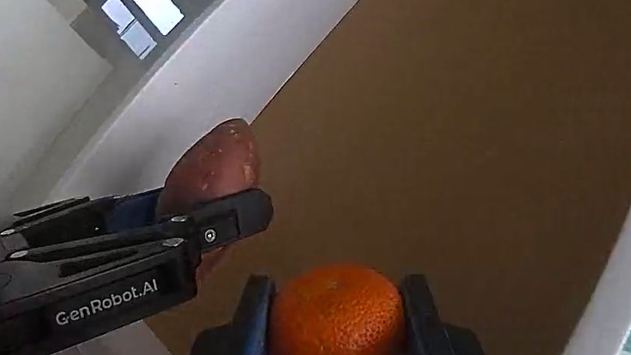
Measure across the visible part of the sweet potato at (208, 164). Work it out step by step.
Physical size ≈ 4.3 cm
Endpoints: (166, 179), (257, 147)
Size in pixels = sqrt((257 - 166)^2 + (179 - 147)^2) = 96 px
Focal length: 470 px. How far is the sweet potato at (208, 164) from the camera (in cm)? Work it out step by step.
Depth = focal length * physical size / size in pixels = 470 * 4.3 / 96 = 21.1 cm
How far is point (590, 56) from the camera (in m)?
0.271
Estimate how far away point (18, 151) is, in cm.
172.6
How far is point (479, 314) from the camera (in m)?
0.216
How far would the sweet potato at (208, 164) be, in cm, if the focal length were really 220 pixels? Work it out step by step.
Depth = focal length * physical size / size in pixels = 220 * 4.3 / 96 = 9.9 cm
